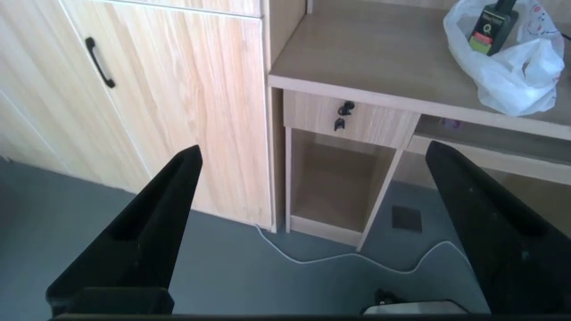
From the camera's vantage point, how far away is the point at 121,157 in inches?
35.74

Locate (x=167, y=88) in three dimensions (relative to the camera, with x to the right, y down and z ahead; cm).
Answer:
(-26.2, -17.5, 65.7)

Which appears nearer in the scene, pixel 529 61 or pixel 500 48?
pixel 529 61

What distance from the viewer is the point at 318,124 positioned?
2.081ft

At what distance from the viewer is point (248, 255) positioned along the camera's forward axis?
98.9 cm

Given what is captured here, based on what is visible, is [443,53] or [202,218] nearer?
[443,53]

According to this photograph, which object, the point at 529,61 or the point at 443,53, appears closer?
the point at 529,61

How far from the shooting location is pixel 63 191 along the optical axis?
3.655 feet

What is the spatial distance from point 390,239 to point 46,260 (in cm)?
114.1

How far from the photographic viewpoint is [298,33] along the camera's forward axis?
67.4 cm

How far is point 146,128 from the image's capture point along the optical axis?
777 mm

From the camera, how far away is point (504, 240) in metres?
0.084

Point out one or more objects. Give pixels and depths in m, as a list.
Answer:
- bag (513, 57): 0.460 m

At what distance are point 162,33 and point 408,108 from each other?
1.581ft

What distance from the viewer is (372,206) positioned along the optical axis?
84.9 centimetres

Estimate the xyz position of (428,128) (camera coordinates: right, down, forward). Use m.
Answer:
(0.294, -0.078, 0.604)

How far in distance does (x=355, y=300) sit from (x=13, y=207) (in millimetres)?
1239

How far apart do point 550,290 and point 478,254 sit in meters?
0.025
